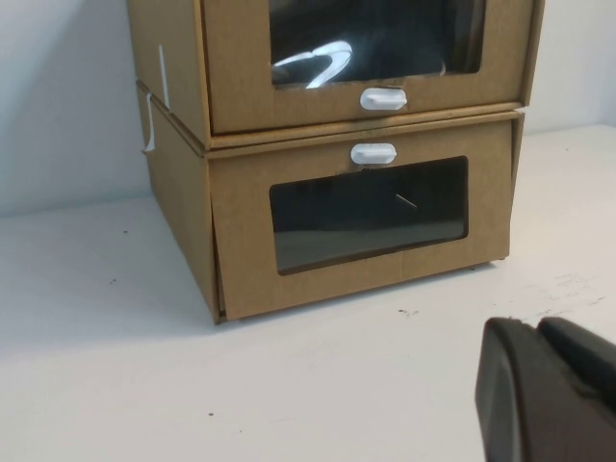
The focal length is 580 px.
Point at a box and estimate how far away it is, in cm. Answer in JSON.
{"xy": [262, 257], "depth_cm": 44.9}
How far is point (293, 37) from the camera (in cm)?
40.4
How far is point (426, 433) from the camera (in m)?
0.35
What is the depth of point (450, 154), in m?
0.47
